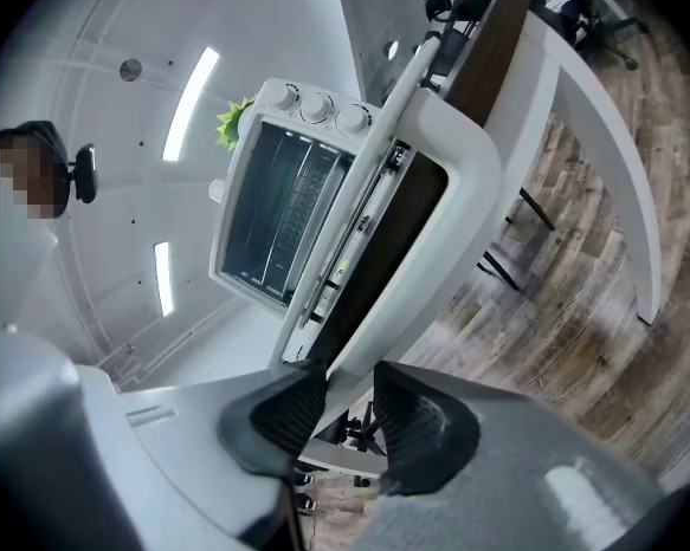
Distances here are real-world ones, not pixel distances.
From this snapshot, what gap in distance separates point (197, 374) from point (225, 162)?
13.395ft

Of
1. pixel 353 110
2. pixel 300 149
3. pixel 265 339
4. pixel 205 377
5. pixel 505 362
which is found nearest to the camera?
pixel 353 110

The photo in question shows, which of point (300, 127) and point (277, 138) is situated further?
point (277, 138)

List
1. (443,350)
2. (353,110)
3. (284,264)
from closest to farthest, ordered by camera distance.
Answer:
(353,110) → (284,264) → (443,350)

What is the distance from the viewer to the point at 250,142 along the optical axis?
250mm

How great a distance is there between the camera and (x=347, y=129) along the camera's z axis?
22.1 centimetres

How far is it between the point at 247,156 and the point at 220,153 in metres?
3.824

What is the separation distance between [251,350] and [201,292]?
1.846 metres

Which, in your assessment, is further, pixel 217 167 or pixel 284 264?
pixel 217 167

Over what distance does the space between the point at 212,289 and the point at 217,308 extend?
0.715 meters

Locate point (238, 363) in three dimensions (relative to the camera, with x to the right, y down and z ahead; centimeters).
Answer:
(-219.2, 180.6, 315.8)

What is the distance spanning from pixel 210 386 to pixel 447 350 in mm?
1178

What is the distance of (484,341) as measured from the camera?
71.4 cm

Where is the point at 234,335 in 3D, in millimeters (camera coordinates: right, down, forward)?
(-2506, 1357, 3608)

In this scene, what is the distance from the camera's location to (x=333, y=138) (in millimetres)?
233

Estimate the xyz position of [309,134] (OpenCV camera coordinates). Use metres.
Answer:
(-0.057, -0.223, 0.237)

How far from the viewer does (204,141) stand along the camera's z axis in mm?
2146

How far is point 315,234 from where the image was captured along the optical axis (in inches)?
12.92

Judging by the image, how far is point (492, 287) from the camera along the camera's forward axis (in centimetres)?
80.1

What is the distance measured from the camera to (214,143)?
93.03 inches

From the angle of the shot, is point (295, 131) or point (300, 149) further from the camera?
point (300, 149)

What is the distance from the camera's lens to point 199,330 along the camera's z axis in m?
3.029

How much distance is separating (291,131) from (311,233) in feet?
0.608
